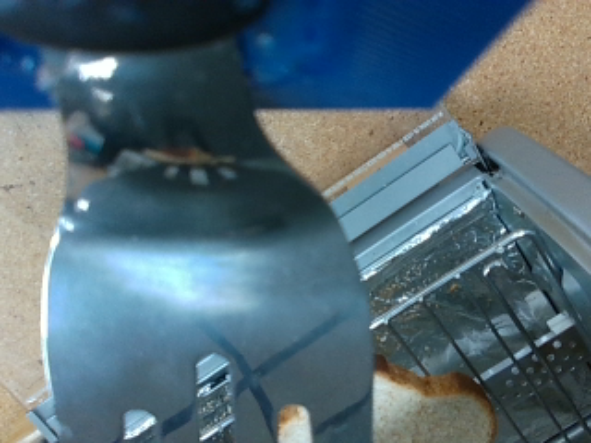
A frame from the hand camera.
The spot at x=506, y=119 or the spot at x=564, y=277, farther from camera? the spot at x=506, y=119
In this picture, how far from the camera is the spot at x=394, y=412? I need it in mm. No need to be exact. 247 millimetres
How far is the spot at x=15, y=277 from me, looking through this camera? I need it in mm. No need to be exact. 362 millimetres
Which of the spot at x=510, y=211 and the spot at x=342, y=131 is at the front, depth-wise? the spot at x=510, y=211
What is the depth value of the spot at x=484, y=239? I need it in mm. No need to be exact. 275 millimetres
